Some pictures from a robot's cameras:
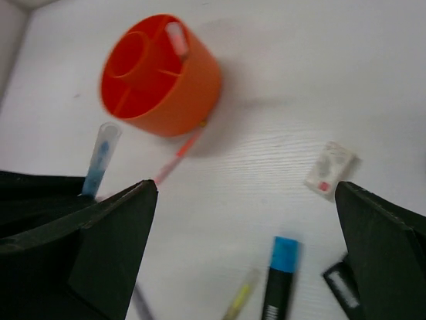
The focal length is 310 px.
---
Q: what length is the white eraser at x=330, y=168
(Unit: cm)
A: 5.4 centimetres.
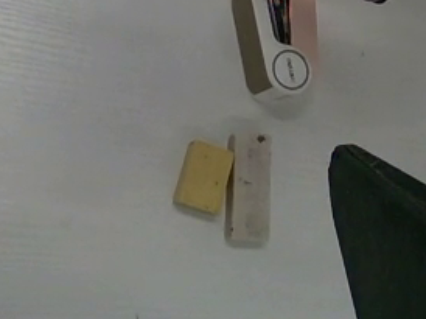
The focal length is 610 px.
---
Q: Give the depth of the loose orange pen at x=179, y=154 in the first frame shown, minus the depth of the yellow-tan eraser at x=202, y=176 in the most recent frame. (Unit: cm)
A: 13.3 centimetres.
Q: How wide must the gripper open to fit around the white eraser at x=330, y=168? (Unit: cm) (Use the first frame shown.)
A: 3.0 centimetres.
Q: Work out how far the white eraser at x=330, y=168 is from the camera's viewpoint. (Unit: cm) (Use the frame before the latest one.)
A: 31.7 centimetres.
